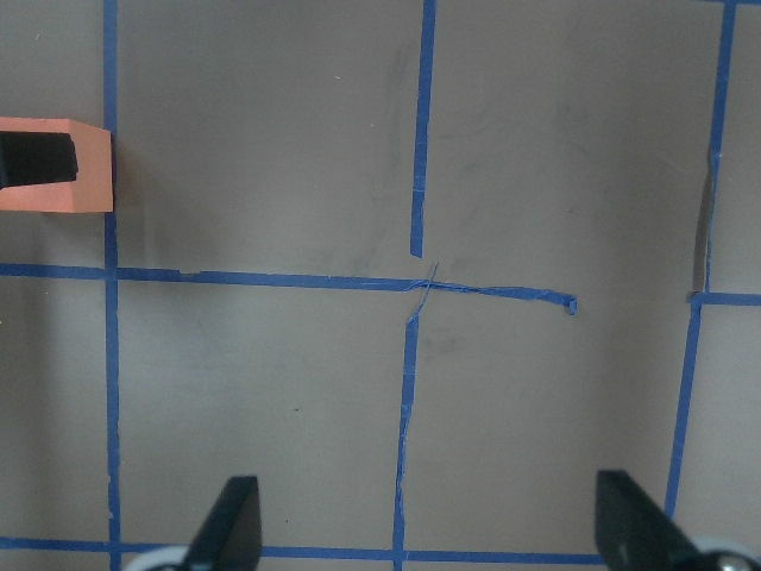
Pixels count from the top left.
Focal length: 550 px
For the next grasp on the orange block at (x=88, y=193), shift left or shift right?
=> left
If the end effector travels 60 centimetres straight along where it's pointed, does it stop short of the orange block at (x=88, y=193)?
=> no
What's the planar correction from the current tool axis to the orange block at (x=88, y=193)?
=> left: 22.6 centimetres, up: 10.0 centimetres
